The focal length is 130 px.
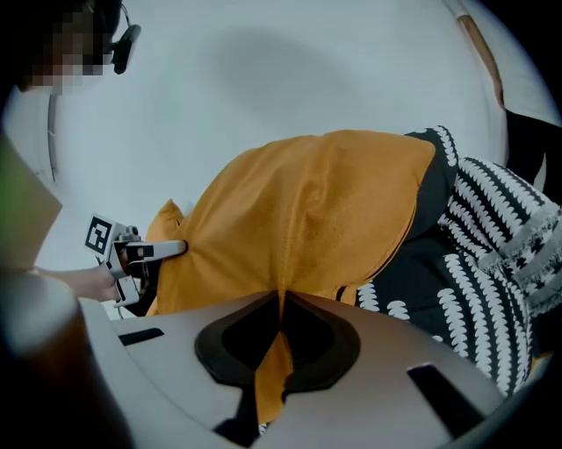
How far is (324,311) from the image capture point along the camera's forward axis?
0.228ft

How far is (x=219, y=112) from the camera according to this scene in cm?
27.2

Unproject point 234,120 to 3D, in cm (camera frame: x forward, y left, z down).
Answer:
(28.6, 13.4, -28.0)

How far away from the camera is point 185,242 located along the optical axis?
0.21 m

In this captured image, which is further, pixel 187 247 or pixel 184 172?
pixel 184 172

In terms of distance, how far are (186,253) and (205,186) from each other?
0.935 ft

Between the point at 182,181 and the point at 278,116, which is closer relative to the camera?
the point at 278,116

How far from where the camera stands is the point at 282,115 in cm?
27.4

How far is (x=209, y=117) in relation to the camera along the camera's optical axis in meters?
0.28

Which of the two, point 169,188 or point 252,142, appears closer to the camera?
point 252,142

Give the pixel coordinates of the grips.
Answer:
(323, 344)

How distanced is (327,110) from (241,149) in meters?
0.25

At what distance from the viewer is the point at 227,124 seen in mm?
291

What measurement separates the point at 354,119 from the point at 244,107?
281mm

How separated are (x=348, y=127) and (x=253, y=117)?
24.4cm

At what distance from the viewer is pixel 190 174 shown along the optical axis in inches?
14.88

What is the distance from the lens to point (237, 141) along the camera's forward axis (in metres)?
0.32

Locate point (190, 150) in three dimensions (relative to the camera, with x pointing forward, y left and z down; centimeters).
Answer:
(33.3, 29.7, -23.8)
